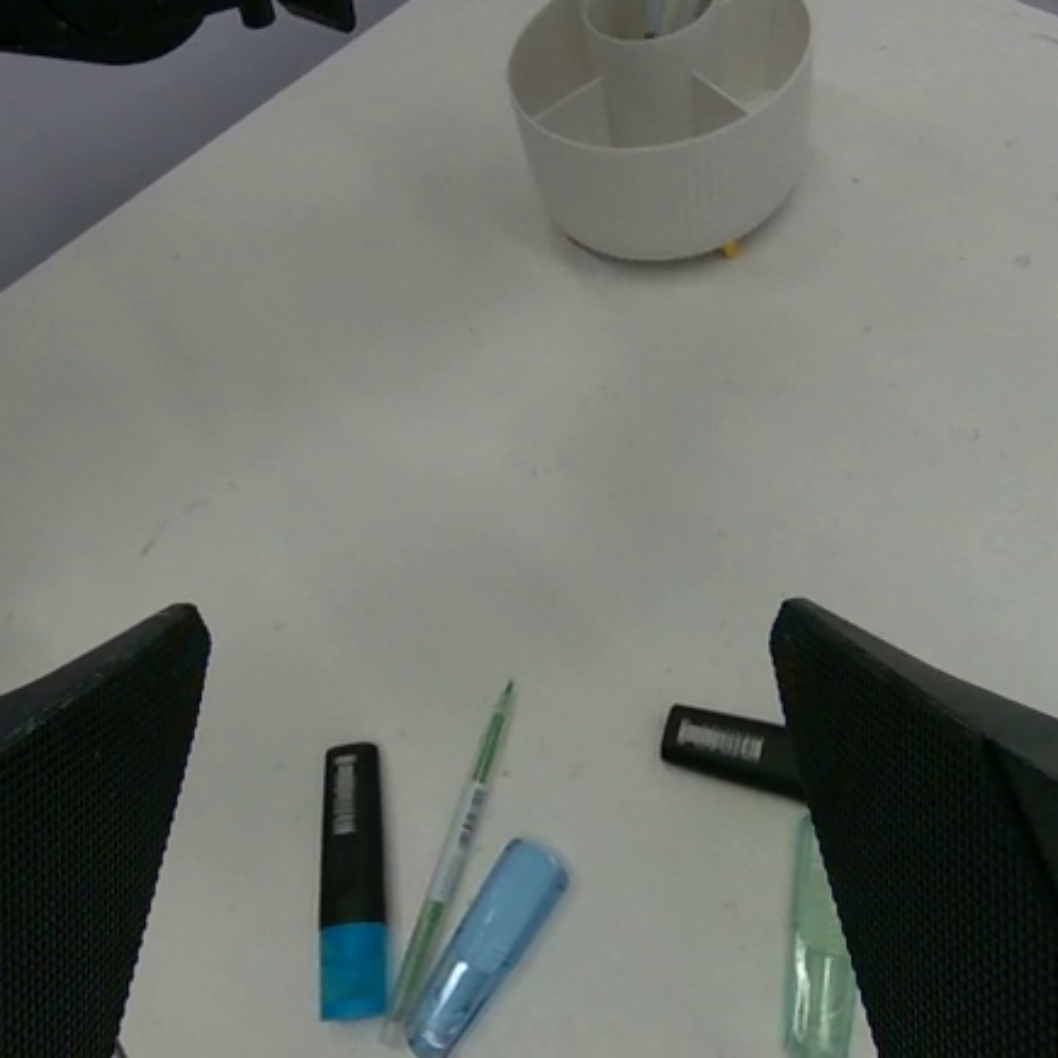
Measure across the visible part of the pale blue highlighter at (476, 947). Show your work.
True size ≈ 2.5 cm
Opposite edges: (452, 933), (511, 968)
Size in the image = √((511 - 452)² + (968 - 933)²) = 69 px
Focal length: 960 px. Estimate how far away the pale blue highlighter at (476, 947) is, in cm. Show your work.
Depth = focal length · true size / size in the image = 960 · 2.5 / 69 = 34.8 cm
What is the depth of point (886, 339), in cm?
46.2
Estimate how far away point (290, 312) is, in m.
0.567
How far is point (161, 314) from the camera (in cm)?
59.2
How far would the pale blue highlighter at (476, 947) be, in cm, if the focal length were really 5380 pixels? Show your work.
Depth = focal length · true size / size in the image = 5380 · 2.5 / 69 = 194.9 cm
